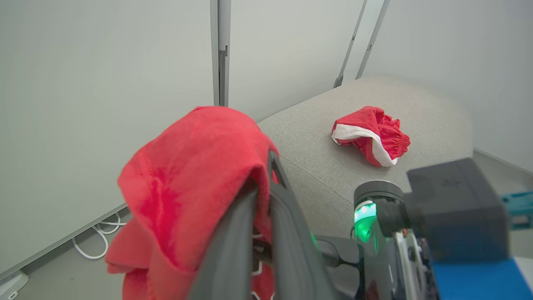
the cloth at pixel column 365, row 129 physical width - 163mm
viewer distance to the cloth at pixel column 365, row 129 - 420mm
